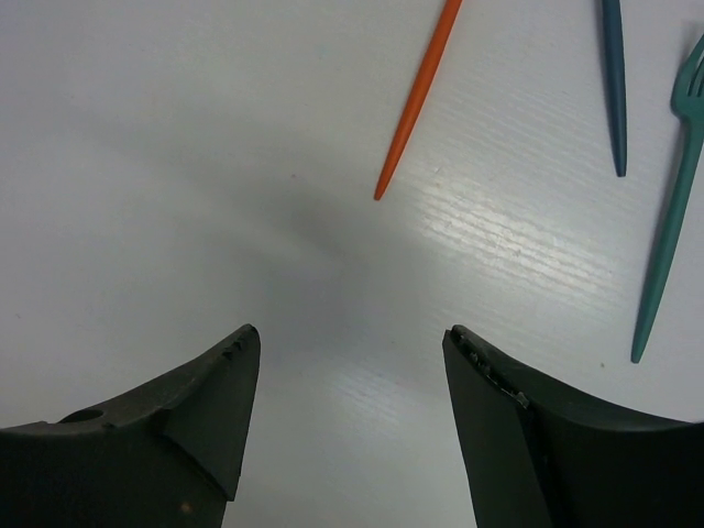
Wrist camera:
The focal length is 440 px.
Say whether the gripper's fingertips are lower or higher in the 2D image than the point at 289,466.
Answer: Higher.
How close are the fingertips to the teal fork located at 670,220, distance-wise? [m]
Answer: 0.190 m.
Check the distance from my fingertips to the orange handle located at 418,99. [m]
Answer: 0.141 m.
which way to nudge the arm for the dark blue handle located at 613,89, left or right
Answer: Right.
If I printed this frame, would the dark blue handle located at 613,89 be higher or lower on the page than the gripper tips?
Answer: Higher.
